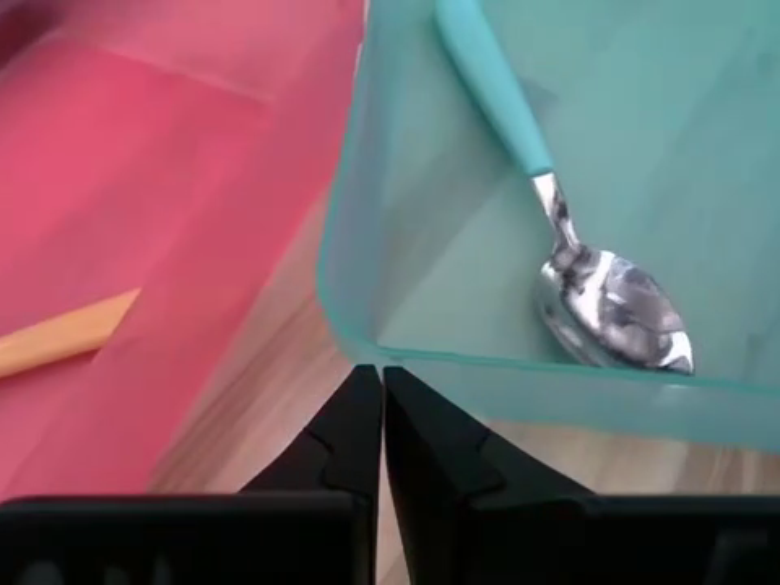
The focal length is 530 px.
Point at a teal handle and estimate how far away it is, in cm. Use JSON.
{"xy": [467, 38], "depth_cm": 21.8}
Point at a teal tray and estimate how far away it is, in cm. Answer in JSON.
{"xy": [691, 114], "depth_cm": 20.8}
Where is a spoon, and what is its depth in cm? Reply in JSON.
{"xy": [611, 317], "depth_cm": 15.8}
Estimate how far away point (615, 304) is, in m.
0.16
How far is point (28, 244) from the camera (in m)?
0.20
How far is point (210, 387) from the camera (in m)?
0.17
